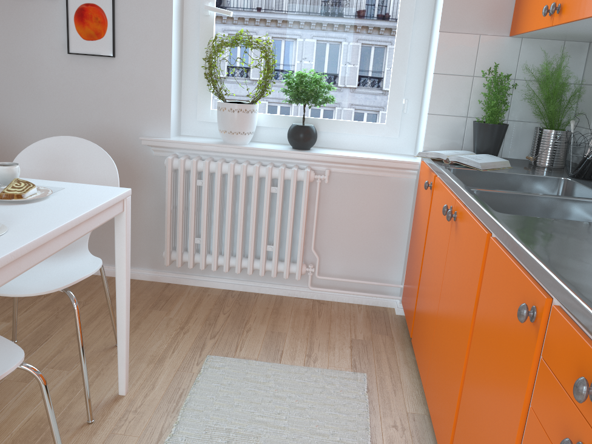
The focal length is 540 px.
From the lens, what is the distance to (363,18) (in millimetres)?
2721

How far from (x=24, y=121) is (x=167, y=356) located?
1.55 m

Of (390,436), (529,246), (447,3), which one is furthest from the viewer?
(447,3)

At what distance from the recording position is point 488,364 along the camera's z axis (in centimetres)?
131

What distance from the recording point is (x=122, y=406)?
1901mm

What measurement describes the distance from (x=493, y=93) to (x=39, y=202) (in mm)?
1862

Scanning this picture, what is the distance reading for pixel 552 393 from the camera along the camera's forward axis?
943mm

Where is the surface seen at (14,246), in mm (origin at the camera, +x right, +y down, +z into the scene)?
(-618, 54, 1168)

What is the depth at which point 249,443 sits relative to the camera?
1763mm

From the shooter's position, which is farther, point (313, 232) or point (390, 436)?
point (313, 232)

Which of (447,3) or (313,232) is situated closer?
(447,3)

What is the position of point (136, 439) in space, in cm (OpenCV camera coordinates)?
(-52, 70, 174)

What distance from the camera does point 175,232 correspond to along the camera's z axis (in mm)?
2909

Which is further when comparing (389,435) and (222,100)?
(222,100)

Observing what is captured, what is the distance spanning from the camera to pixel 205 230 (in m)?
2.77

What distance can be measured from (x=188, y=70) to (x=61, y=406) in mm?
1787

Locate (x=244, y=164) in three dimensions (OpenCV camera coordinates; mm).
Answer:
(-255, -285, 2664)

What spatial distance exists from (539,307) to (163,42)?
2.25 meters

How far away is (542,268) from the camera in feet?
3.41

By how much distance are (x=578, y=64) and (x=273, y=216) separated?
161 centimetres

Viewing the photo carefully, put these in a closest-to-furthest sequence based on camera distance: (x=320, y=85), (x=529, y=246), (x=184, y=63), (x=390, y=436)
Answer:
(x=529, y=246), (x=390, y=436), (x=320, y=85), (x=184, y=63)

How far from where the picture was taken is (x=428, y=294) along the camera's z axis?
2.12 m

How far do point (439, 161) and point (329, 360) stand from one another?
97 cm
